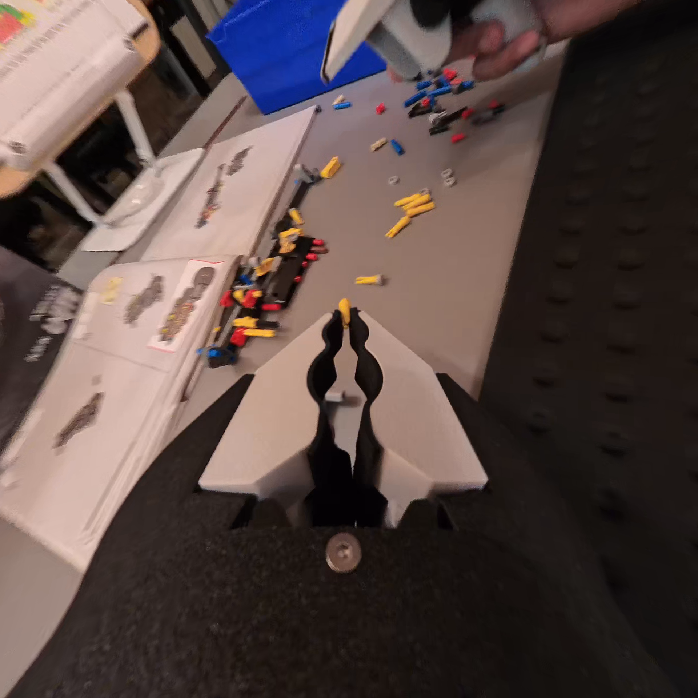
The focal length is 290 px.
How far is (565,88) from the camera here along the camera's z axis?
0.20 metres

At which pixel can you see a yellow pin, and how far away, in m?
(344,309), 0.139 m

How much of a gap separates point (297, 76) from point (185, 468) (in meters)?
0.52

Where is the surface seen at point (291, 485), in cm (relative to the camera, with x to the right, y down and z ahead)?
(-1.3, 3.1, 6.7)

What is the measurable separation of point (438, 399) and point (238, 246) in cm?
28.4

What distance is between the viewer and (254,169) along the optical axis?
374mm

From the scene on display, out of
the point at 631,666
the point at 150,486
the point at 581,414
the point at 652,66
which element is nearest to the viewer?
the point at 631,666

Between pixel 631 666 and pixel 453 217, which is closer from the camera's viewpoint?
pixel 631 666

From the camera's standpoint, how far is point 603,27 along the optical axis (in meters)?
0.22

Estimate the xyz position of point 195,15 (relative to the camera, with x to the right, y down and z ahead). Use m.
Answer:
(-0.311, -0.674, 0.591)

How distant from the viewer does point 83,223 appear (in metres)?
1.53

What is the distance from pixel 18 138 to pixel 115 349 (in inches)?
9.64

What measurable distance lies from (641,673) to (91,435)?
342 mm

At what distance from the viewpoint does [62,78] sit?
334mm

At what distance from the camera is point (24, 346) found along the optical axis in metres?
0.32

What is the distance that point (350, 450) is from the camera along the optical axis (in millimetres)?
166

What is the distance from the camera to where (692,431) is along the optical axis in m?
0.10

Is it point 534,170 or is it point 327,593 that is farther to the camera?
point 534,170
